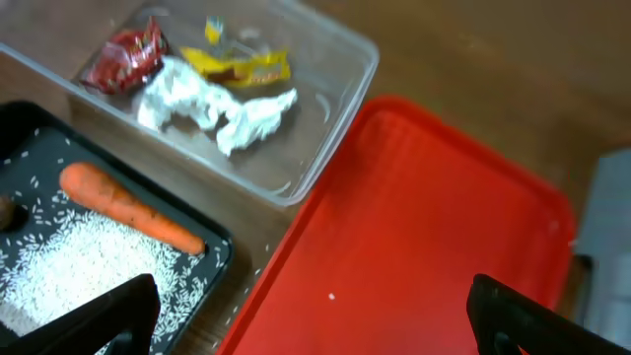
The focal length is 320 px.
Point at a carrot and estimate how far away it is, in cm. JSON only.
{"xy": [93, 188], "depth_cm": 30.0}
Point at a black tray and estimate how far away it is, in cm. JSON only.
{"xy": [57, 143], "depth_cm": 33.9}
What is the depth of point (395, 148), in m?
0.396
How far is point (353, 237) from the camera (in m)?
0.357
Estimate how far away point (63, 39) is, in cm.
37.4
